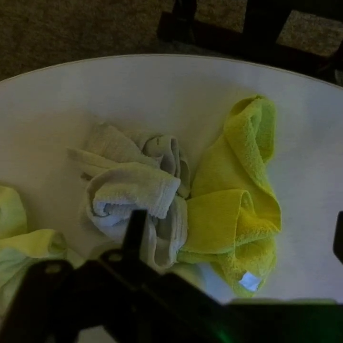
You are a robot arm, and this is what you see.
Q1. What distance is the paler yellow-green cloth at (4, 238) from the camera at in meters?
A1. about 0.469 m

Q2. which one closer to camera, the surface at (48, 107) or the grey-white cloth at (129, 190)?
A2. the grey-white cloth at (129, 190)

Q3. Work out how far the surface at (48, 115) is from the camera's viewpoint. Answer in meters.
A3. about 0.483 m

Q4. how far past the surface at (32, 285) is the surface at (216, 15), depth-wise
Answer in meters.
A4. about 1.002 m

